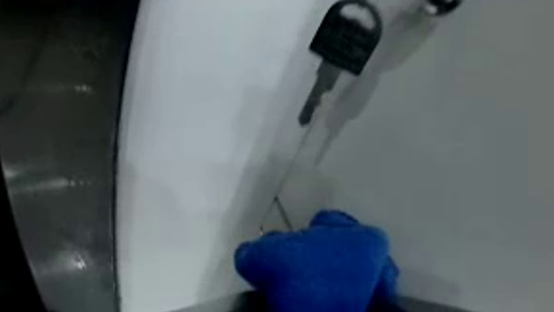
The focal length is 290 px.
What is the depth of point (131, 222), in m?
0.214
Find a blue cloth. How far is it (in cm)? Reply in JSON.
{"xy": [319, 276], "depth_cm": 7.9}
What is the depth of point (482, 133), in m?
0.082
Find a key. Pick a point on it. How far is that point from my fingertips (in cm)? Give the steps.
Where the fingertips would meet: pixel (296, 290), depth ≈ 10.7 cm
Key: pixel (347, 35), depth ≈ 10.3 cm
Ahead = object depth - fingertip depth = 10.3 - 10.7 = -0.4 cm
Right of the fingertips ≈ 1.9 cm
Down from the fingertips ≈ -9.8 cm
Distance = sqrt(ahead^2 + right^2 + down^2) = sqrt((-0.4)^2 + 1.9^2 + (-9.8)^2) = 10.0 cm
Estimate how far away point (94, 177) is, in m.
0.156
